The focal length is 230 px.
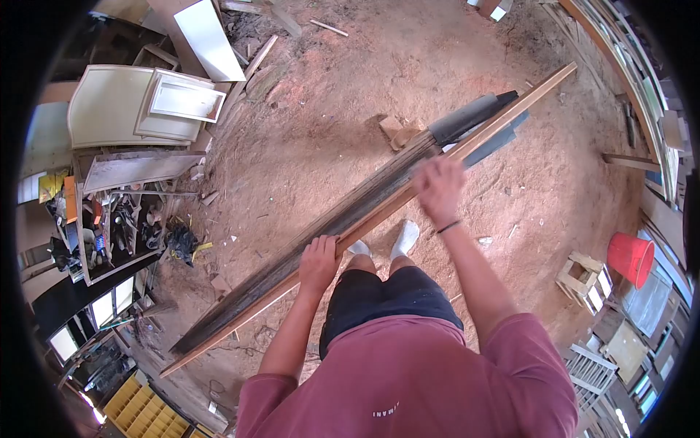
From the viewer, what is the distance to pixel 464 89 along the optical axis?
3.573 feet

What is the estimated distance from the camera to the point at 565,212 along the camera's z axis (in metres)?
1.191

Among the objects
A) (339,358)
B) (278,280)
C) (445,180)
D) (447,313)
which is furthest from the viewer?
(278,280)

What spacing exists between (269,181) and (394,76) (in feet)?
3.298

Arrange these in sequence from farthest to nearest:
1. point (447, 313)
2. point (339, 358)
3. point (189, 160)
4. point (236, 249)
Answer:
1. point (236, 249)
2. point (189, 160)
3. point (447, 313)
4. point (339, 358)

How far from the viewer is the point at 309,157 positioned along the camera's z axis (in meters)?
1.274

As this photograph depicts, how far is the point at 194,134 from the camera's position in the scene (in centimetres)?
118.6

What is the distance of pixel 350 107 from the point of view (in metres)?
1.186

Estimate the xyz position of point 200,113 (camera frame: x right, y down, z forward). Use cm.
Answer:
(-106.3, -75.5, 108.0)

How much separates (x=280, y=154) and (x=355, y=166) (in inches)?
18.67

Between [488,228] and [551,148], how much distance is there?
83.4cm

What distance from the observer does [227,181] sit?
1.321m

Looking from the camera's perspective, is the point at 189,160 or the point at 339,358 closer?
the point at 339,358

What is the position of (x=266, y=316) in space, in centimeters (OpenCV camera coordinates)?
(-71.7, 69.9, 153.6)

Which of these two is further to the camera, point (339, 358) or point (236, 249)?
point (236, 249)

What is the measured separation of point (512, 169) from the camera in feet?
3.943

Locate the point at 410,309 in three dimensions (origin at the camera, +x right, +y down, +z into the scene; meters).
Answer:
(0.138, 0.225, 0.563)

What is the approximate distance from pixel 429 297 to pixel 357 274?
35.5cm

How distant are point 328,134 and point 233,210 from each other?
82.0cm

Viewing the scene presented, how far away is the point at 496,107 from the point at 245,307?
1041mm

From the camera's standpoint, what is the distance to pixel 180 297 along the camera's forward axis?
5.253 ft

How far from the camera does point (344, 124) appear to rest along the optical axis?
1216 mm
